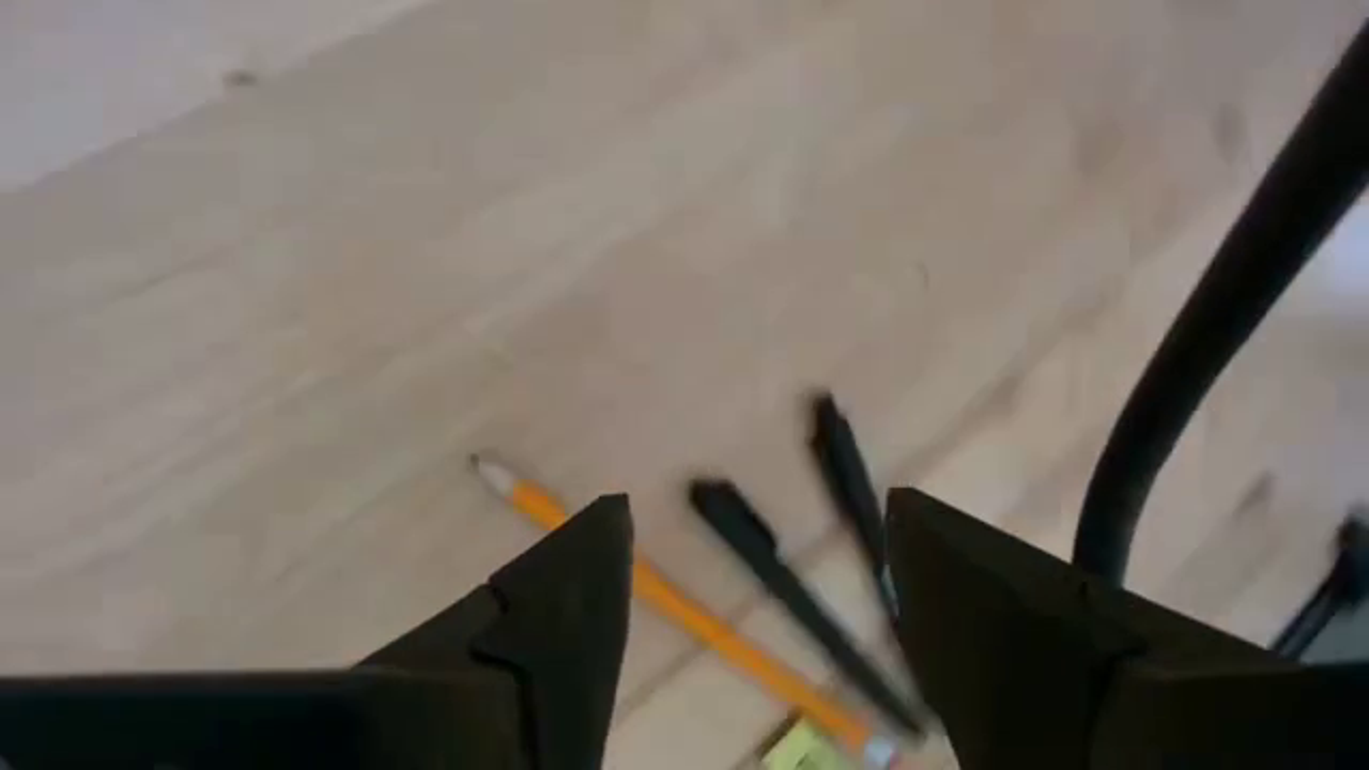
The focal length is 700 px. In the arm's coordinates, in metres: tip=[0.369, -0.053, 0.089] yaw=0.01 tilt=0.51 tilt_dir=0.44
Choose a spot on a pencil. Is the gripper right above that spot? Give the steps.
Pencil: pixel (525, 495)
Going straight down, the gripper lands at: (574, 419)
Error right in the image ≈ -0.014 m
Error up in the image ≈ -0.019 m
Image right, in the arm's axes = (cos(yaw), sin(yaw)) = (cos(0.01), sin(0.01)) = (1.000, 0.010)
Image up, in the arm's axes = (-sin(yaw), cos(yaw)) = (-0.010, 1.000)
Move = error right * image right + error up * image up = -0.014 * (1.000, 0.010) + (-0.019) * (-0.010, 1.000) = (-0.014, -0.019) m
Target = tip + move = (0.369, -0.053) + (-0.014, -0.019) = (0.355, -0.072) m
Length of the move = sqrt((-0.014)^2 + (-0.019)^2) = 0.024 m
Lined up (within 0.02 m)? 0.024 >= 0.02, so no
